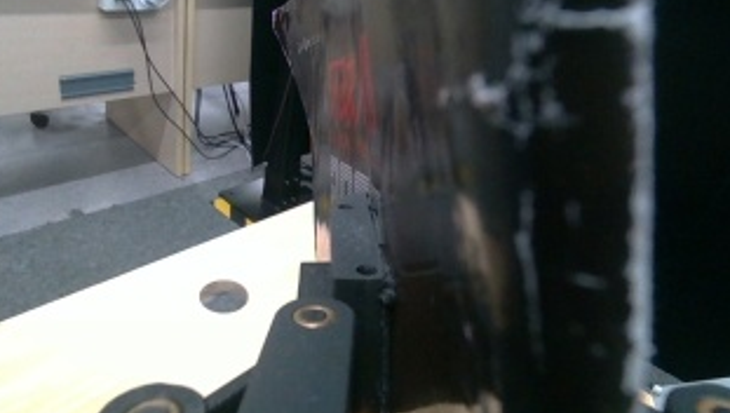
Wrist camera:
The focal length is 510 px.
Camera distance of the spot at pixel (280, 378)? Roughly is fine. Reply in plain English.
The spot at pixel (280, 378) is at a depth of 6cm.
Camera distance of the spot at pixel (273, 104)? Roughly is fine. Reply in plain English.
The spot at pixel (273, 104) is at a depth of 159cm.
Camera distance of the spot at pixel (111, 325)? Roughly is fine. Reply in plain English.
The spot at pixel (111, 325) is at a depth of 45cm.
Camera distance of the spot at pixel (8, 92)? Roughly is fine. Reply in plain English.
The spot at pixel (8, 92) is at a depth of 126cm.
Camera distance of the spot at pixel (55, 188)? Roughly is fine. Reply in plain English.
The spot at pixel (55, 188) is at a depth of 161cm.
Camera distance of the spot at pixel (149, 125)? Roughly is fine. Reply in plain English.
The spot at pixel (149, 125) is at a depth of 186cm.
